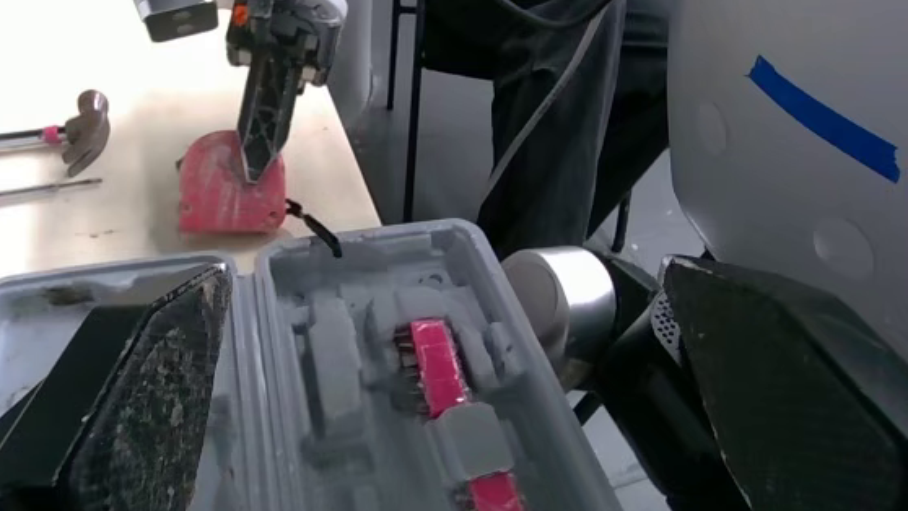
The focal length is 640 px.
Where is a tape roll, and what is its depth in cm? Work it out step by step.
Location: (562, 287)
Edges: (545, 250), (595, 350)
Apparent size = sqrt((595 - 545)^2 + (350 - 250)^2) = 112 px
Real size ≈ 7.0 cm
Distance = focal length * real size / apparent size = 640 * 7.0 / 112 = 40.0 cm
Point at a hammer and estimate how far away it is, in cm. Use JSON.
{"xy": [85, 132], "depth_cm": 39.1}
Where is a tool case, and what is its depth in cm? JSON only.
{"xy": [327, 503], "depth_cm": 23.0}
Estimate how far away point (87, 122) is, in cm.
39.5
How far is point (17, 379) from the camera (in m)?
0.259
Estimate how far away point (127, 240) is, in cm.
33.5
